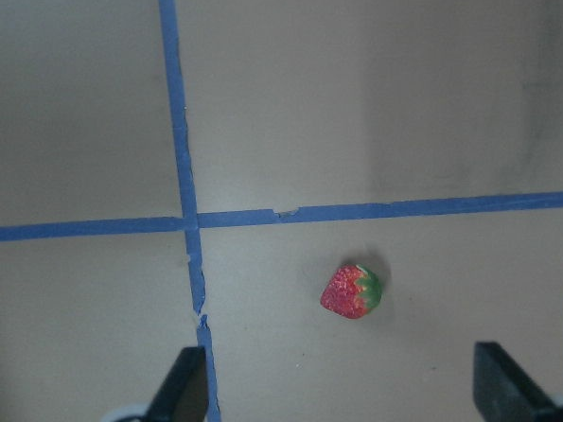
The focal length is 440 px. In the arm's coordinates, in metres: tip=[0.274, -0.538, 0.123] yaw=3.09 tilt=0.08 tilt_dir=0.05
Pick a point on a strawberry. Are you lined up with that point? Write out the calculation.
Strawberry: at (352, 293)
Spot straight below the gripper: (340, 274)
Offset right in the picture ≈ 0.008 m
Offset up in the picture ≈ -0.010 m
Picture right, in the arm's axes = (cos(yaw), sin(yaw)) = (cos(3.09), sin(3.09)) = (-0.999, 0.052)
Picture up, in the arm's axes = (-sin(yaw), cos(yaw)) = (-0.052, -0.999)
Move = offset right · picture right + offset up · picture up = 0.008 · (-0.999, 0.052) + (-0.010) · (-0.052, -0.999) = (-0.007, 0.010) m
Goal = tip + move = (0.274, -0.538) + (-0.007, 0.010) = (0.267, -0.528) m
Distance to move = √((-0.007)² + 0.010²) = 0.012 m
Lined up (within 0.02 m)? 0.012 < 0.02, so yes
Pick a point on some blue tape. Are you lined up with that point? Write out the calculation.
Blue tape: at (497, 203)
Spot straight below the gripper: (340, 274)
Offset right in the picture ≈ 0.095 m
Offset up in the picture ≈ 0.039 m
Picture right, in the arm's axes = (cos(yaw), sin(yaw)) = (cos(3.09), sin(3.09)) = (-0.999, 0.052)
Picture up, in the arm's axes = (-sin(yaw), cos(yaw)) = (-0.052, -0.999)
Move = offset right · picture right + offset up · picture up = 0.095 · (-0.999, 0.052) + 0.039 · (-0.052, -0.999) = (-0.097, -0.034) m
Goal = tip + move = (0.274, -0.538) + (-0.097, -0.034) = (0.177, -0.572) m
Distance to move = √((-0.097)² + (-0.034)²) = 0.103 m
Lined up (within 0.02 m)? 0.103 ≥ 0.02, so no
